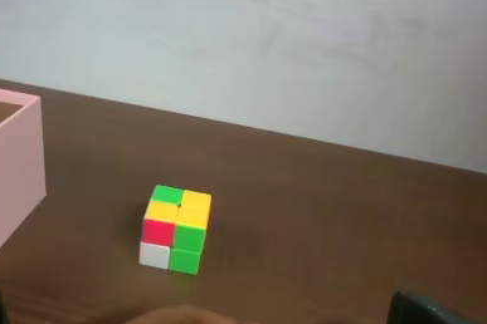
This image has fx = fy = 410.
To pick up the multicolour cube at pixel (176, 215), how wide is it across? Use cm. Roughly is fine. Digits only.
5
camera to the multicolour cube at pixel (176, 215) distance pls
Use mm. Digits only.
327
